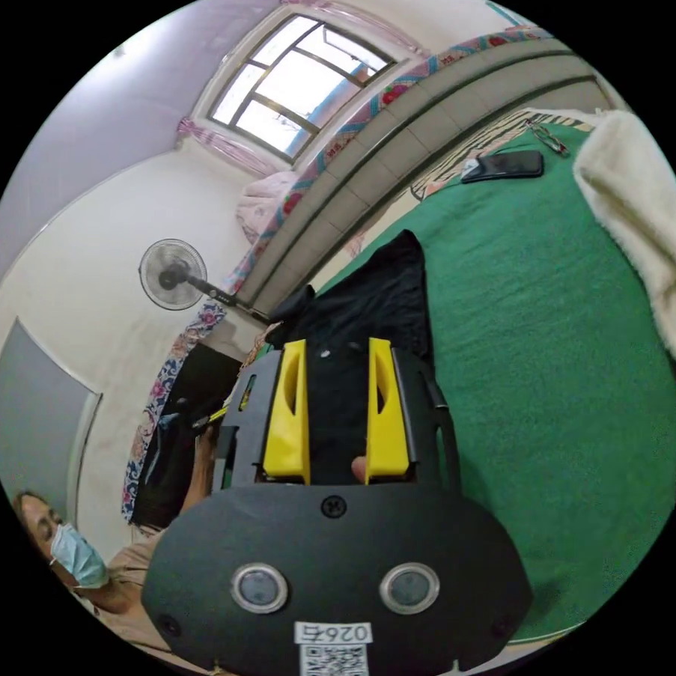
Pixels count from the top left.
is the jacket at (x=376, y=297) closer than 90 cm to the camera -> Yes.
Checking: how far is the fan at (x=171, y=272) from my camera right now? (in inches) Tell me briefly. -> The z-distance from the camera to the fan at (x=171, y=272) is 42.2 in.
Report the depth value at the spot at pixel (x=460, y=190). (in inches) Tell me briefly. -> Seen from the camera, the spot at pixel (x=460, y=190) lies at a depth of 14.2 in.
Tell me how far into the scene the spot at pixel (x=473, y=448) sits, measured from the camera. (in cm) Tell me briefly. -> The camera is separated from the spot at pixel (x=473, y=448) by 17.2 cm.
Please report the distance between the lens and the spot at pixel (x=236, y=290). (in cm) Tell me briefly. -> The spot at pixel (x=236, y=290) appears at a camera distance of 169.9 cm.
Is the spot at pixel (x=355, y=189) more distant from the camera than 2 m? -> No.
